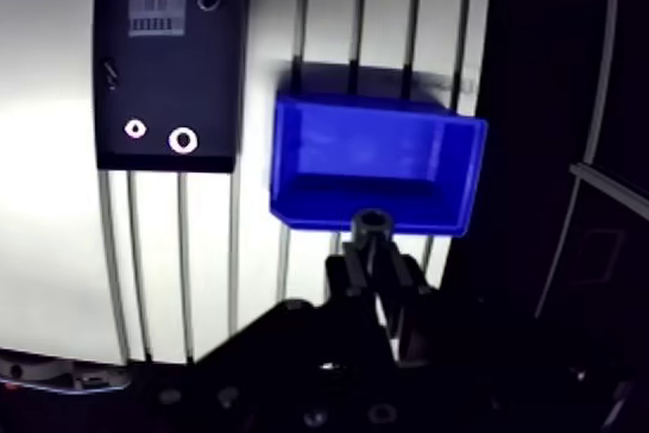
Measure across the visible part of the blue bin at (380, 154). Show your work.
True span ≈ 17.4 cm
Edge pixels: (272, 159), (479, 170)
Apparent span = √((479 − 272)² + (170 − 159)²) = 207 px
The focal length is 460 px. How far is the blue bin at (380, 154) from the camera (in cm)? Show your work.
Depth = focal length × true span / apparent span = 460 × 17.4 / 207 = 38.7 cm
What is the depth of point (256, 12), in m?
0.365
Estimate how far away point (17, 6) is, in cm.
33.3
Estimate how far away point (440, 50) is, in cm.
38.4
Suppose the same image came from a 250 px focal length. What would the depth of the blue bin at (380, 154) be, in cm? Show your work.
Depth = focal length × true span / apparent span = 250 × 17.4 / 207 = 21.0 cm
